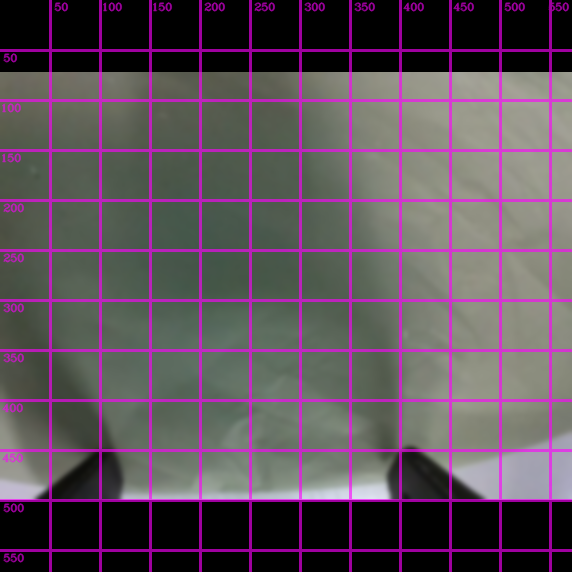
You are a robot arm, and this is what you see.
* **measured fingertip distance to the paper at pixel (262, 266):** 62 millimeters
